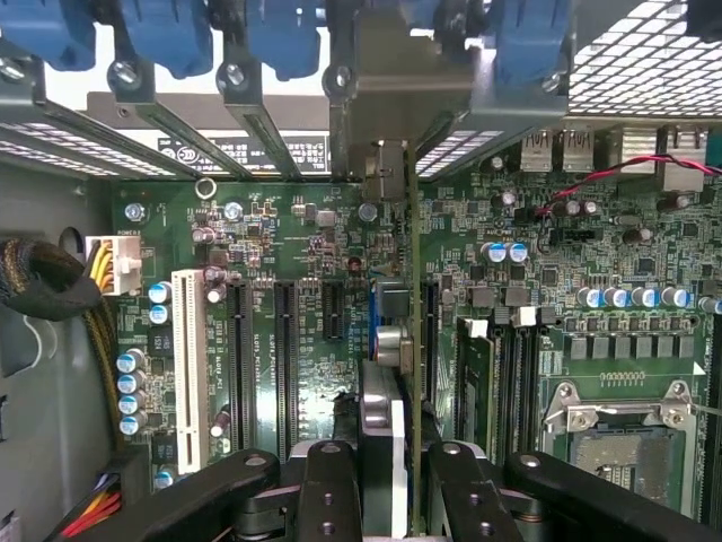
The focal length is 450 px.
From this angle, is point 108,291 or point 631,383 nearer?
point 108,291

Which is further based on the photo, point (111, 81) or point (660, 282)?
point (660, 282)

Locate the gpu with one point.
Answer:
[389,373]

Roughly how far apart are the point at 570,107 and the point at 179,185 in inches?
6.18

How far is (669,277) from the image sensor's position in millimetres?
205

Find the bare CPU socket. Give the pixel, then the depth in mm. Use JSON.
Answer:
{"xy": [615, 435], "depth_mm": 207}

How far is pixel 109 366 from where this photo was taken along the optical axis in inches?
7.48

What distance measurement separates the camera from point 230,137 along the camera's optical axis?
0.12 m

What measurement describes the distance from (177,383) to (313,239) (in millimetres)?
83

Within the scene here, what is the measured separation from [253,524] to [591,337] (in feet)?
0.56

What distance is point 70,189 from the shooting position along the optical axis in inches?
6.77

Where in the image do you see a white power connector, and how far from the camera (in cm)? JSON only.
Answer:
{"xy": [119, 265], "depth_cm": 17.1}

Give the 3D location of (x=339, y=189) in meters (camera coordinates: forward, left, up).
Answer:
(0.194, 0.009, 0.038)

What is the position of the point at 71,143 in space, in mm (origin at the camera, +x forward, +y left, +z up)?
(118, 77, 35)

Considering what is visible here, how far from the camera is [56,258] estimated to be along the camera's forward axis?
6.04 inches

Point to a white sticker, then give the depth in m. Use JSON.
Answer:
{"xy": [241, 150], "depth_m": 0.133}

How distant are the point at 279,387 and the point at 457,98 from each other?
0.491 feet

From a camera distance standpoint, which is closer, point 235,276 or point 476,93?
point 476,93

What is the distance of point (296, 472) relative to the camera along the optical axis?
0.10 metres

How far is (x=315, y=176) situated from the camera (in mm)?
186

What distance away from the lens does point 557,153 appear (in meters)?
0.18
